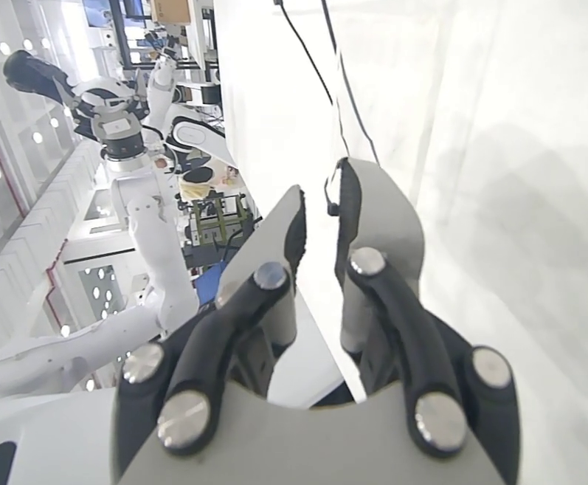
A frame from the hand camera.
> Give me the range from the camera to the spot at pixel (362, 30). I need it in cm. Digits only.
15.9
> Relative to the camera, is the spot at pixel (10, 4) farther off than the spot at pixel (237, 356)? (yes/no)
Yes.
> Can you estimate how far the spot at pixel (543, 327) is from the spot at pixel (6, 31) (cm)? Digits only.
634.3
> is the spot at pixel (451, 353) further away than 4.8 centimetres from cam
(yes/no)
Yes.
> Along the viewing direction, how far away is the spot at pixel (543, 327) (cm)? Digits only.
9.5
